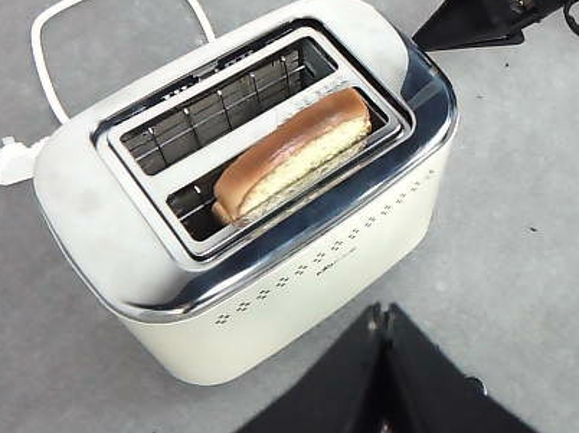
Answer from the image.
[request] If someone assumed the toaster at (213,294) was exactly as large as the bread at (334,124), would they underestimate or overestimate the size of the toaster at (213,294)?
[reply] underestimate
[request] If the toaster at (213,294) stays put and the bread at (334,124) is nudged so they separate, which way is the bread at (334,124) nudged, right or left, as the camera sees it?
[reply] right
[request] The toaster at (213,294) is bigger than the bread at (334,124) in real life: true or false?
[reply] true
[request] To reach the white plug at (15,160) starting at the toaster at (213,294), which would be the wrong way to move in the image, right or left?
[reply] right
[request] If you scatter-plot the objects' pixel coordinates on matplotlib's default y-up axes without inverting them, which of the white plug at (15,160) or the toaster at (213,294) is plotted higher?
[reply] the toaster
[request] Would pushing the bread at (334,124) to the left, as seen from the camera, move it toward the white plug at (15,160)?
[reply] yes
